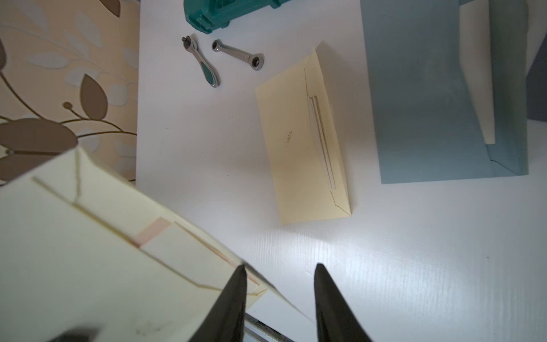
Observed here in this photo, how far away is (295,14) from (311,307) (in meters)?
0.41

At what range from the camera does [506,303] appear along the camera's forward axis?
0.581ft

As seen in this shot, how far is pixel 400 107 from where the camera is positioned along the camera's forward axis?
0.719 feet

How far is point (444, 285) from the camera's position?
7.85 inches

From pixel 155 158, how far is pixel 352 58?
52.2 cm

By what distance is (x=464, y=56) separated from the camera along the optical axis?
0.19 m

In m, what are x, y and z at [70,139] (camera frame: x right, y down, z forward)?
(-0.546, -0.070, 0.504)

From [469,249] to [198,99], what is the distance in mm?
475

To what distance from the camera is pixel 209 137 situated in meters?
0.39

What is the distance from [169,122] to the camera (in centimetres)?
48.1

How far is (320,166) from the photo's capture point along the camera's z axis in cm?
26.9

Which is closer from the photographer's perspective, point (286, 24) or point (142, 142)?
point (286, 24)

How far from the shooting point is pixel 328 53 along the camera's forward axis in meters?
0.27

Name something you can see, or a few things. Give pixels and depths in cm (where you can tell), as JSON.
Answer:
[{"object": "pink strip", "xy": [152, 233]}, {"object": "white table", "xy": [399, 252], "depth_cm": 22.0}, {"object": "cream envelope", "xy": [104, 252]}]

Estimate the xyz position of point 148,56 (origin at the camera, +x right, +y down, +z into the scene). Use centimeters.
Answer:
(-37.2, -29.6, 54.6)

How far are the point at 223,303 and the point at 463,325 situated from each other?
10.07 inches

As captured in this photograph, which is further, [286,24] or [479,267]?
[286,24]

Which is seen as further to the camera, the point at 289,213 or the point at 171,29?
the point at 171,29
